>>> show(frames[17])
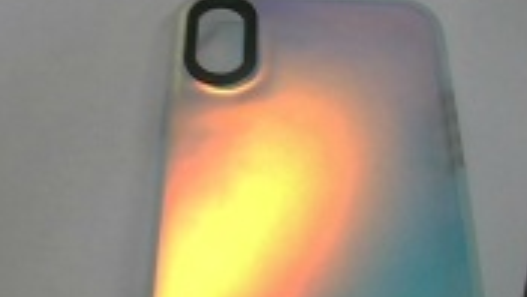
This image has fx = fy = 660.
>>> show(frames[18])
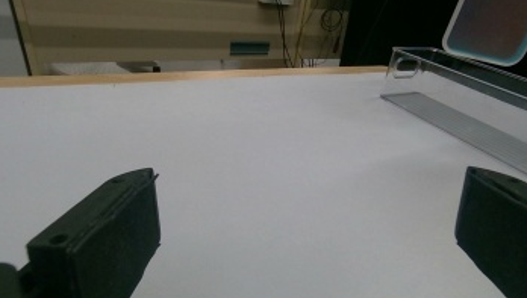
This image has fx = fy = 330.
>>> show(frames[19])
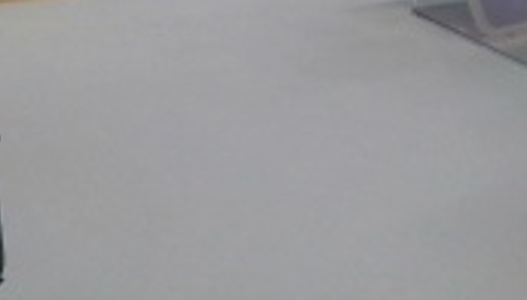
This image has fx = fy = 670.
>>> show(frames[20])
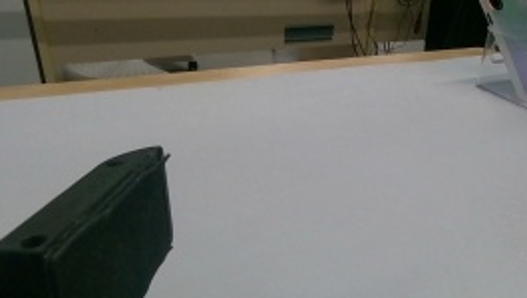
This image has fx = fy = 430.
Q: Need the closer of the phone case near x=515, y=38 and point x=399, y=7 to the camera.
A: phone case near x=515, y=38
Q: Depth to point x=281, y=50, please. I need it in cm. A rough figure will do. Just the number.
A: 166
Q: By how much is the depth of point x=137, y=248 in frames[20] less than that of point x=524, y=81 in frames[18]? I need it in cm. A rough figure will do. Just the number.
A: 32
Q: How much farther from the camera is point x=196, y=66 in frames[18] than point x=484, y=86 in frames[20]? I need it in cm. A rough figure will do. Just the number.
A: 105
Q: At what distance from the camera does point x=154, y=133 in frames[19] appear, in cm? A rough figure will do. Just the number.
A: 31
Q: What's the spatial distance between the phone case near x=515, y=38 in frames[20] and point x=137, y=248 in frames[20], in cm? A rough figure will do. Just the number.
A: 50
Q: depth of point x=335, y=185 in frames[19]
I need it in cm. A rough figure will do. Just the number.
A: 29
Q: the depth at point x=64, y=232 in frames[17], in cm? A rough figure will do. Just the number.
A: 16
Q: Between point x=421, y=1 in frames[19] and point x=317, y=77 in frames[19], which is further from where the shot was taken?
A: point x=421, y=1 in frames[19]
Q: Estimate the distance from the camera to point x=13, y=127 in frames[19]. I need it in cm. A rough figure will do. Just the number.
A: 30
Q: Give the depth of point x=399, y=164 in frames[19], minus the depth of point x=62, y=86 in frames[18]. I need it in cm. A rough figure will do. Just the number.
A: -6
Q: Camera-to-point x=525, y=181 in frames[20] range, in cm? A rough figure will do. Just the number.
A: 31
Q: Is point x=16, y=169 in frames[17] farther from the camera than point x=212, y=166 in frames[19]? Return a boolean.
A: false
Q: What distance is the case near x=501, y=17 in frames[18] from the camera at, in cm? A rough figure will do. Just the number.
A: 27
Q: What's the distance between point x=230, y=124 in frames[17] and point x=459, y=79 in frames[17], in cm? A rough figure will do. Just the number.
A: 7
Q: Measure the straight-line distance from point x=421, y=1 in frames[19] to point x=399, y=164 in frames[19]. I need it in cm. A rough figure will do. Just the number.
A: 23
